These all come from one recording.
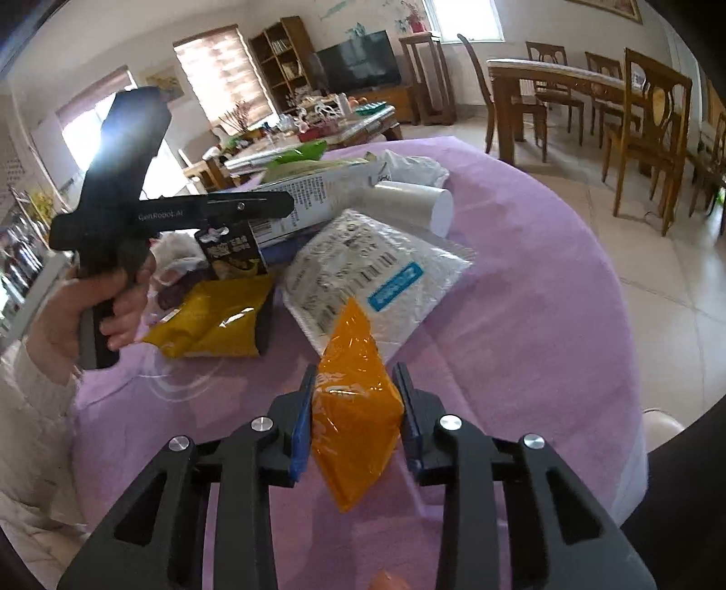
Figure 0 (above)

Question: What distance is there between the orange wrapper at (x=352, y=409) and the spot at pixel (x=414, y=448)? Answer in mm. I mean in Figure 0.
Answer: 24 millimeters

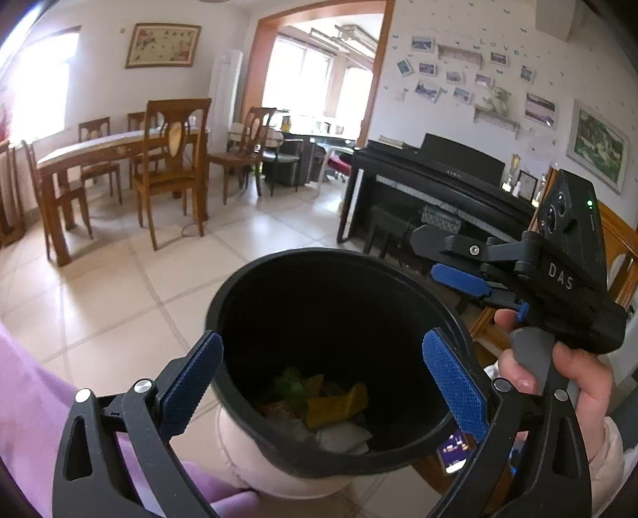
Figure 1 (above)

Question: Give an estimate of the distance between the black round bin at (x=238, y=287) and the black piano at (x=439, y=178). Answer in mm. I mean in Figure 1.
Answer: 1369 millimeters

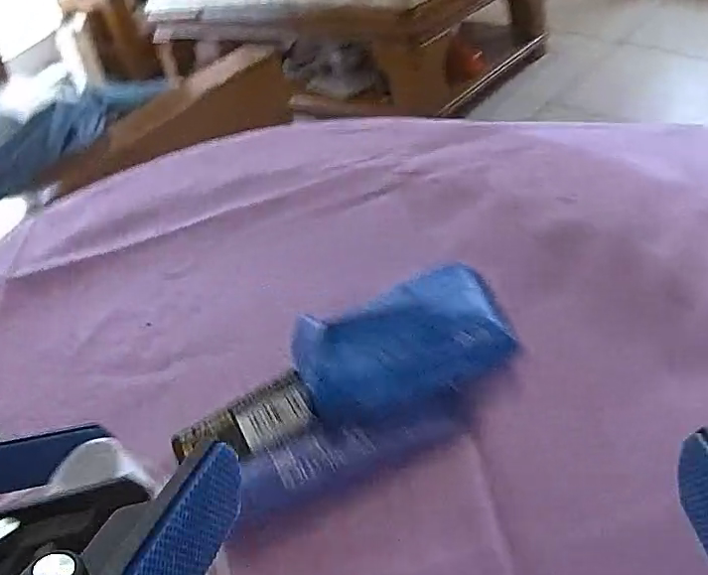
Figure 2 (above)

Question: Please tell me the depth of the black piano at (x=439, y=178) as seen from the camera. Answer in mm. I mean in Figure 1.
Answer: 1255 millimeters

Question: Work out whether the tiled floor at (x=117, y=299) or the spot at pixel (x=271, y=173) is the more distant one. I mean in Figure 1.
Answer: the spot at pixel (x=271, y=173)

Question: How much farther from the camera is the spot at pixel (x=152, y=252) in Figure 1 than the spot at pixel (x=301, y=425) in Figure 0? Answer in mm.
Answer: 1304 millimeters

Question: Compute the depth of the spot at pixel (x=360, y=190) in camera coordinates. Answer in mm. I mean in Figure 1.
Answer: 1771 millimeters

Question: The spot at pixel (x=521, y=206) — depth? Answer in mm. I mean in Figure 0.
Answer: 178 millimeters

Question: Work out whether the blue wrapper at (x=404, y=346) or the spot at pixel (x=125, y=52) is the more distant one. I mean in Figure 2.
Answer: the spot at pixel (x=125, y=52)

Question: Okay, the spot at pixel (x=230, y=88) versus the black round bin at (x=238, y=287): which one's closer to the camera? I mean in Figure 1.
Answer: the black round bin at (x=238, y=287)

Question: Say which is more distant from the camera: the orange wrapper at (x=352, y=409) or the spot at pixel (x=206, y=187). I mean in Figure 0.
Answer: the spot at pixel (x=206, y=187)

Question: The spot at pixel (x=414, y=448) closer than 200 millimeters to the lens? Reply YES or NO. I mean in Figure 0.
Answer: YES

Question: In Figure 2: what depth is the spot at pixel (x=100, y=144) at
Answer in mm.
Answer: 931 millimeters

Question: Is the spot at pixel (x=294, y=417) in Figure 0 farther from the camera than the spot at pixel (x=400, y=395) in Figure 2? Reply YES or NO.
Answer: NO

